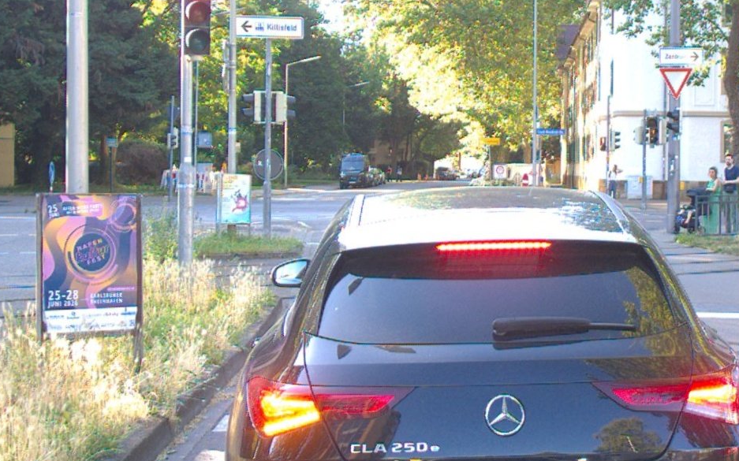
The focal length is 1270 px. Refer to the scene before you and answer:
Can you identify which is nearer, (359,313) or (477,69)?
(359,313)

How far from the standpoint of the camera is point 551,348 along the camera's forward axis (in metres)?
3.67

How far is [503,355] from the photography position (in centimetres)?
364

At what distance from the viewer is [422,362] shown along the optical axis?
12.0ft

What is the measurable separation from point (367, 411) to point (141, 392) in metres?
4.54

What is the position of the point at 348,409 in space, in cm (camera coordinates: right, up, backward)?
(-6, -49, -374)

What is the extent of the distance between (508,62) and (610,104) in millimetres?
6736

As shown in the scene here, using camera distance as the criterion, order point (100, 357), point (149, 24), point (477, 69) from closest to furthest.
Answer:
point (100, 357) < point (477, 69) < point (149, 24)

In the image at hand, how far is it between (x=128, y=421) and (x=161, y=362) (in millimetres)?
879

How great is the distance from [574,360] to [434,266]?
63 cm

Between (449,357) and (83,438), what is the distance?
308cm

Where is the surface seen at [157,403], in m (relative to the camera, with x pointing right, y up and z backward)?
(-1.25, -0.98, -7.78)

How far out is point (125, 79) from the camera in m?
61.7

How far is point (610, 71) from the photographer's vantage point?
2462 inches

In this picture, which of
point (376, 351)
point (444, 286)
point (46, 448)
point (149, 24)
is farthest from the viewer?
point (149, 24)

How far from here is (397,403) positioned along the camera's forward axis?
12.0 ft

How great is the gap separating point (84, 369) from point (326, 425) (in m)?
4.03

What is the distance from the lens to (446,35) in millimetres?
62728

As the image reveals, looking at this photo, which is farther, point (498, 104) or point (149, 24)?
point (149, 24)

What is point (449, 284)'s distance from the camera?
3941mm

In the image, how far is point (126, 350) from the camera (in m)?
8.88

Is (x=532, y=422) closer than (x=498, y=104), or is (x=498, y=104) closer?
(x=532, y=422)

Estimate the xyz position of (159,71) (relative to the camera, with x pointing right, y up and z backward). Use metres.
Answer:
(-10.11, 7.39, -62.61)
